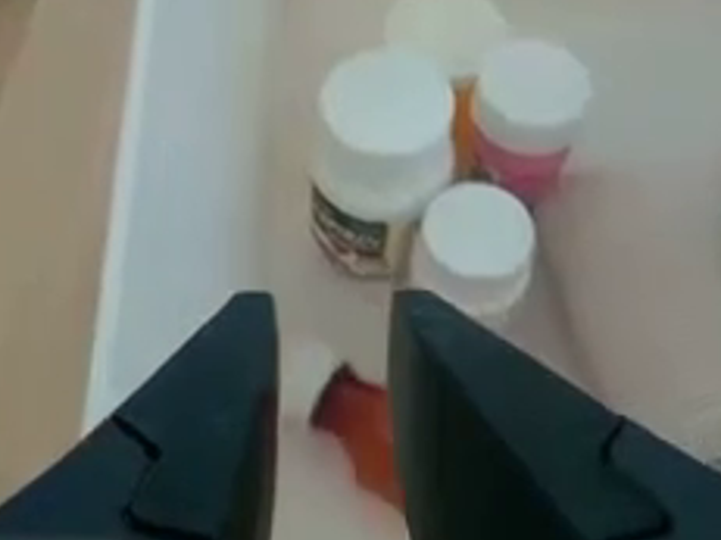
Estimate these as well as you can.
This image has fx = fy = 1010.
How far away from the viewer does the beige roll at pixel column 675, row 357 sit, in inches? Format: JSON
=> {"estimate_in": 13.1}
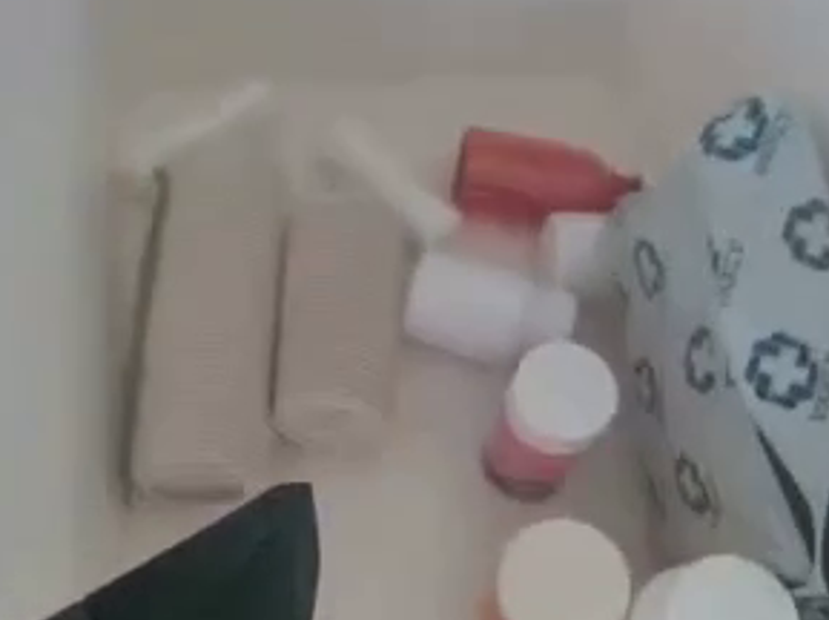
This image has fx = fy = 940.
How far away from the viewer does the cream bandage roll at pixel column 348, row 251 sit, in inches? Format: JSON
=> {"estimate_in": 15.6}
